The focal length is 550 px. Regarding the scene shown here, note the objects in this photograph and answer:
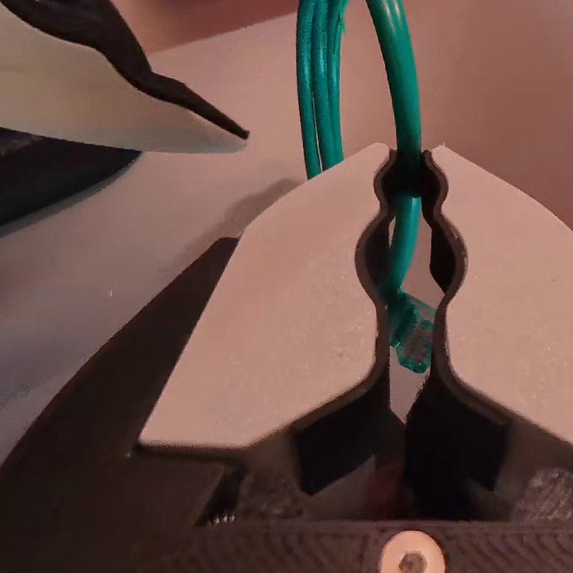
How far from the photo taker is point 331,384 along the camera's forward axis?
0.075 metres

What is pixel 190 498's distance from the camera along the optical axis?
68 mm

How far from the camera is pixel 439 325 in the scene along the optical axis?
7.8 centimetres

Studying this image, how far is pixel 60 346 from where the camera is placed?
0.732 ft

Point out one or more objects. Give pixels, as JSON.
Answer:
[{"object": "cable", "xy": [323, 42]}]

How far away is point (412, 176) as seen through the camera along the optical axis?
0.423ft

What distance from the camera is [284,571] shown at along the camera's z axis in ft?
0.184

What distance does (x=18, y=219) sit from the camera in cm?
23.1
